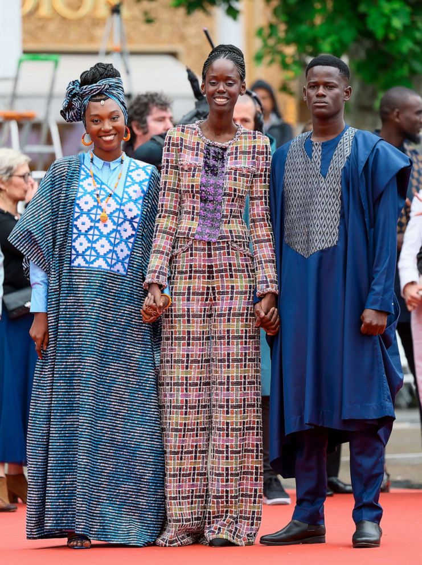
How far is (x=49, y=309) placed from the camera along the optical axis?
37.9ft

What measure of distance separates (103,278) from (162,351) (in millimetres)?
437

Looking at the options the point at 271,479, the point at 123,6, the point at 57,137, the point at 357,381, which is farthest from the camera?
the point at 123,6

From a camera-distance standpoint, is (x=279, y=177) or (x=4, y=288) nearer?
(x=279, y=177)

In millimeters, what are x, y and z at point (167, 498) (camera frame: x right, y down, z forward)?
(-197, 982, 11437)

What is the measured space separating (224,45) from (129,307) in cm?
139

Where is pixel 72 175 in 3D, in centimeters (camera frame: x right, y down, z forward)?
(-65, -50, 1176)

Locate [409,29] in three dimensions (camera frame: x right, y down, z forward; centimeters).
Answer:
(216, -275, 2734)

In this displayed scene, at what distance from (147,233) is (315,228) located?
3.06 ft

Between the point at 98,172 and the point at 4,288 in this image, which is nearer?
the point at 98,172

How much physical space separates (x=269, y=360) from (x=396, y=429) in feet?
28.0

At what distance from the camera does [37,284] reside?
38.2ft

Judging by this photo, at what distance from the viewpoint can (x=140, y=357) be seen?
37.9ft

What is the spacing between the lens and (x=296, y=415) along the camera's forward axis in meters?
11.1

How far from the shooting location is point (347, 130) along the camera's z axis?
11461 mm

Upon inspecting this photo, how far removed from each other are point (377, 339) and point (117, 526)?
4.83 feet

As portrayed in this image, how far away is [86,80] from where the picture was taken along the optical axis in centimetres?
1173

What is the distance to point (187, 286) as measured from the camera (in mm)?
11445

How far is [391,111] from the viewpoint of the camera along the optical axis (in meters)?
16.1

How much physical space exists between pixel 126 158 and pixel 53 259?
70 centimetres

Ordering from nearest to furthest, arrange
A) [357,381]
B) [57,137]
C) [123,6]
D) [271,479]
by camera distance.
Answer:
[357,381]
[271,479]
[57,137]
[123,6]

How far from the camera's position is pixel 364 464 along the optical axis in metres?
11.1

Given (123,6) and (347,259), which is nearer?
(347,259)
